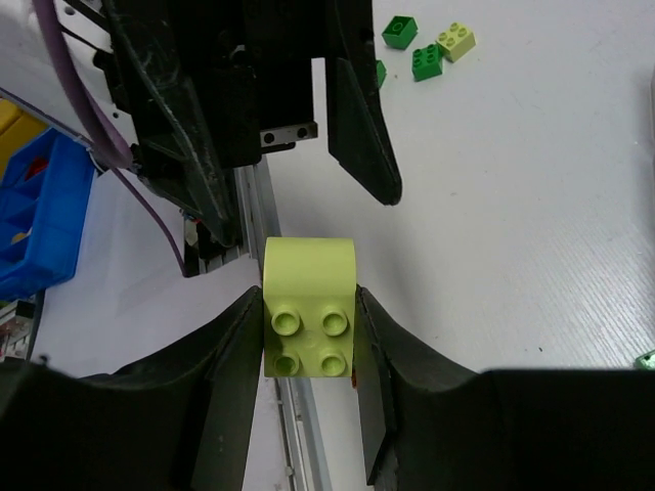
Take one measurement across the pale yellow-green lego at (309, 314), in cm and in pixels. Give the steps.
Physical span ≈ 4.9 cm
Opposite edges: (309, 238), (309, 375)
Apparent span = 375 - 238 = 137 px
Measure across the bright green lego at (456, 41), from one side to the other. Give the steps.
Physical span ≈ 3.3 cm
Opposite edges: (448, 31), (465, 52)
Apparent span = sqrt((465 - 448)^2 + (52 - 31)^2) = 27 px
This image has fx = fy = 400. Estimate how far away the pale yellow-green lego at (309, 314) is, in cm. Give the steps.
Depth = focal length * physical span / apparent span = 400 * 4.9 / 137 = 14.3 cm
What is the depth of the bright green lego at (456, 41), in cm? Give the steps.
Depth = focal length * physical span / apparent span = 400 * 3.3 / 27 = 48.9 cm
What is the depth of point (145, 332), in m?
0.56
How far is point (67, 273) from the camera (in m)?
0.72
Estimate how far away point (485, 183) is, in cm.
39.0
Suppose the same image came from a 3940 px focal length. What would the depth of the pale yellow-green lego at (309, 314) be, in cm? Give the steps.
Depth = focal length * physical span / apparent span = 3940 * 4.9 / 137 = 140.9 cm
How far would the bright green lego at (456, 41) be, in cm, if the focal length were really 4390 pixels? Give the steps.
Depth = focal length * physical span / apparent span = 4390 * 3.3 / 27 = 536.6 cm
